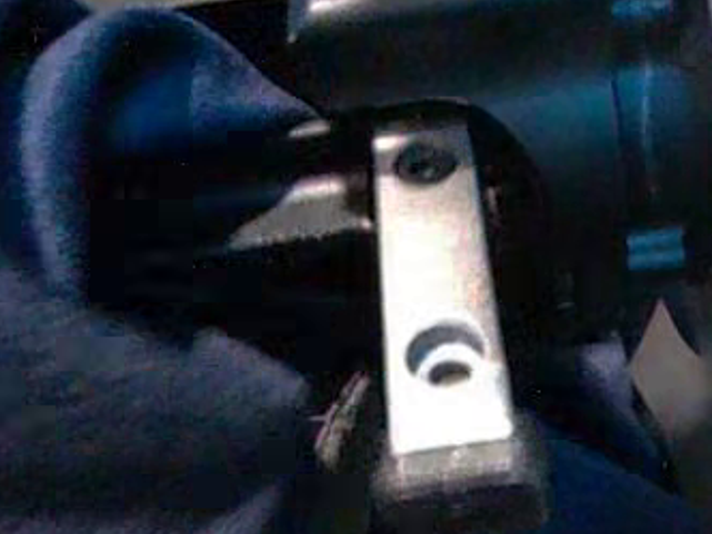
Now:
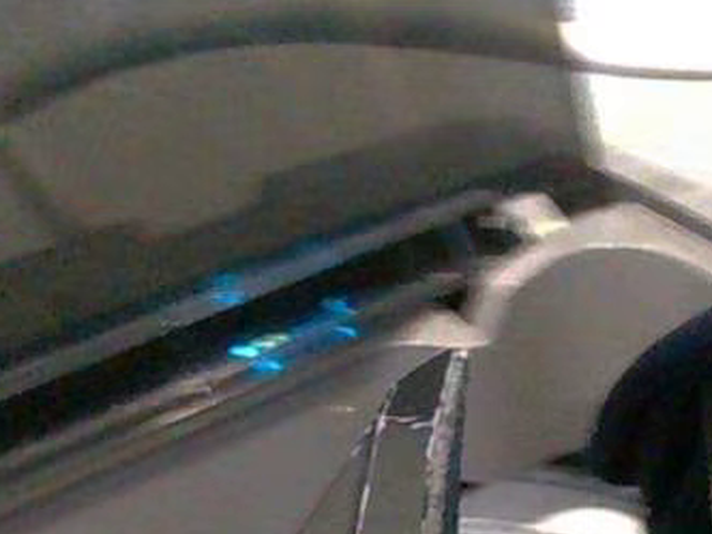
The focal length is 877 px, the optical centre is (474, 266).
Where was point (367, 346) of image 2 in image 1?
hidden
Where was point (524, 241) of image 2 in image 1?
hidden
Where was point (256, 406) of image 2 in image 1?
out of view
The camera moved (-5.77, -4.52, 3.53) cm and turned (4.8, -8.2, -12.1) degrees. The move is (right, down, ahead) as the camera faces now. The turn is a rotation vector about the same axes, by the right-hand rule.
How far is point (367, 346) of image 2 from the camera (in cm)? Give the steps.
Same point in image 1: hidden, so can't triangulate
Depth ~ 29.6 cm
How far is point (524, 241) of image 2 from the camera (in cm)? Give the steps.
Same point in image 1: hidden, so can't triangulate
Depth ~ 31.3 cm
